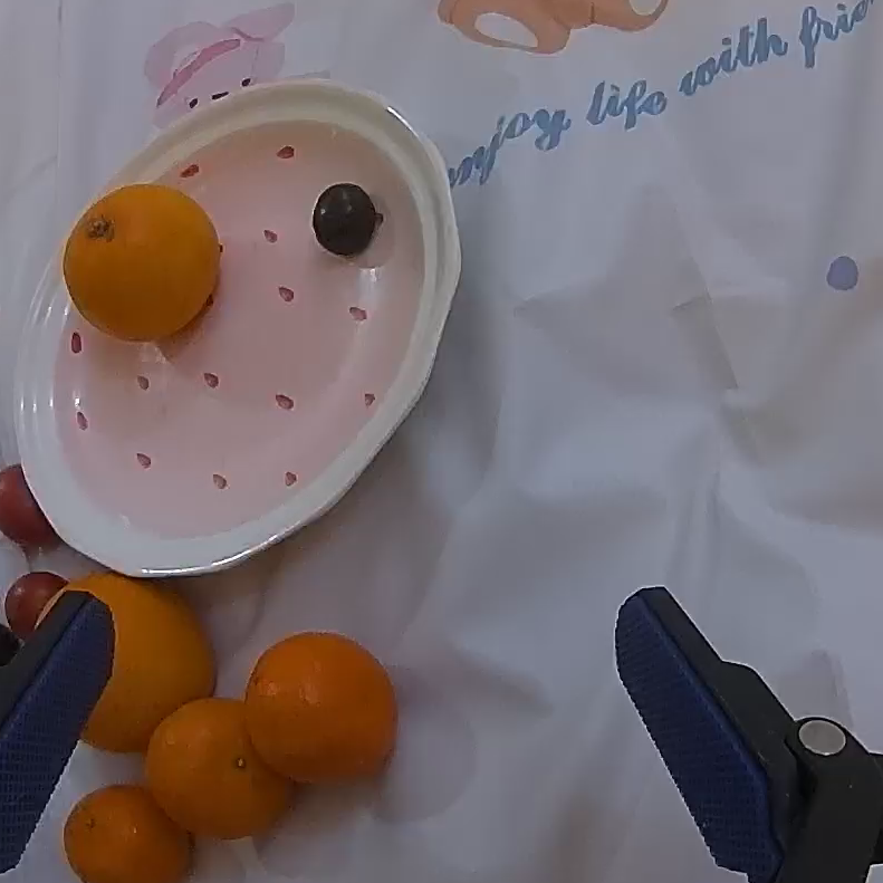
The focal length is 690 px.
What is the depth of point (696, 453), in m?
0.18
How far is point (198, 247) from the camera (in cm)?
24.9
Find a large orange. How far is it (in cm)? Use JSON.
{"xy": [209, 778], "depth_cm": 17.4}
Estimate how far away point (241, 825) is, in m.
0.17
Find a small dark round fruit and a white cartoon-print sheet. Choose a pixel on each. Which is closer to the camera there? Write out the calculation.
Small dark round fruit: at (345, 219), depth ≈ 23.9 cm
White cartoon-print sheet: at (841, 73), depth ≈ 17.5 cm
Compare the depths: 17.5 < 23.9
Answer: white cartoon-print sheet
